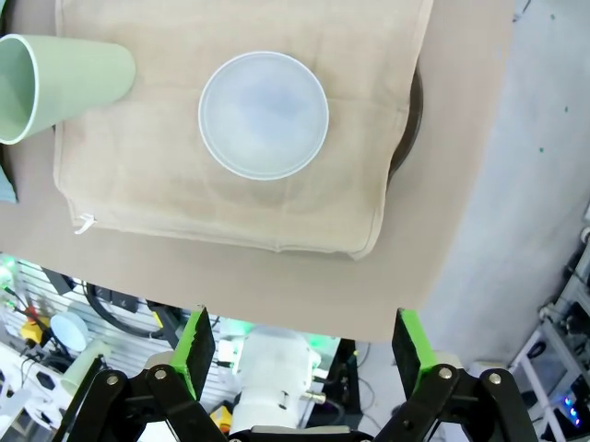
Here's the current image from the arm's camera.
Is the separation between the surface at <586, 205> and the camera under 100 in?
Answer: Yes.
Give the depth of the surface at <254, 271> relative to the camera. Report lengths in inches.
Answer: 16.4 in.
Tell me how far into the scene the surface at <49, 387> sits, measured from the camera. Report lengths in inches.
Answer: 29.9 in.
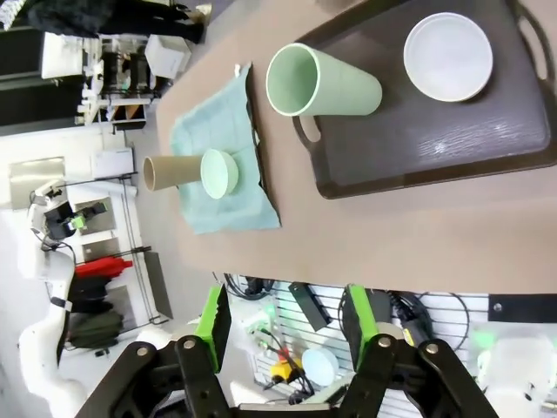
Is the separation between the surface at <120, 96> and the camera under 50 in?
Answer: No.
Give the depth of the surface at <390, 393> relative to the camera. Report lengths in inches.
Answer: 26.7 in.
Tell me how far into the scene the surface at <304, 171> sits, measured from the camera. Report lengths in inches.
Answer: 22.8 in.
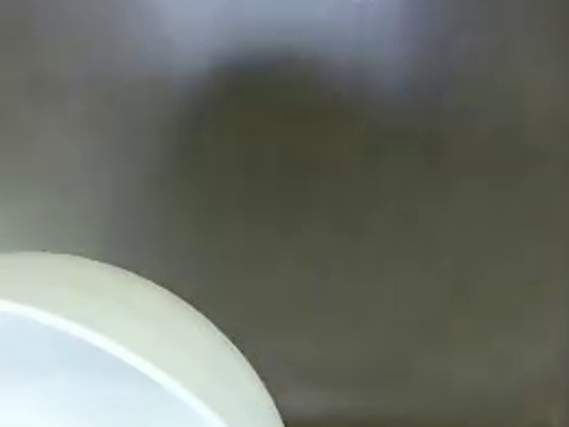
Is the separation between the surface at <244, 248> and the camera under 6 in?
Answer: No.
Give the depth of the surface at <379, 187> relative to the camera. Report lengths in inches.
Answer: 9.1 in.
Tell me how far into the scene the surface at <254, 149> sits, measured from the camera. Report lengths in inches.
Answer: 9.2 in.
